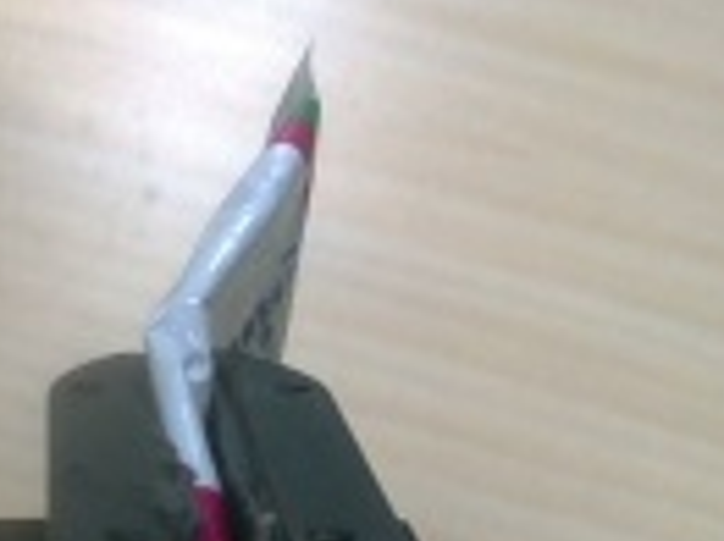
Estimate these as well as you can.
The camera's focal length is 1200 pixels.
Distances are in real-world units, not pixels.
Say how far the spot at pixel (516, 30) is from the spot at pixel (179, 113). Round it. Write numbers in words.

Ten centimetres.

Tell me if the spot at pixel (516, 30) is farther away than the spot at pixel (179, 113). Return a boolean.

True

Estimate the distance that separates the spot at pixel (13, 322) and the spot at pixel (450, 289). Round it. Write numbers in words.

Nine centimetres.

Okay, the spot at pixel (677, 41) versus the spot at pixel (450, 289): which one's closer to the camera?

The spot at pixel (450, 289).

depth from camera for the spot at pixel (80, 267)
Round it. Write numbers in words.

Twenty-three centimetres.

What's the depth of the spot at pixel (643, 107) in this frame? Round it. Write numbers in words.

Thirty-two centimetres.

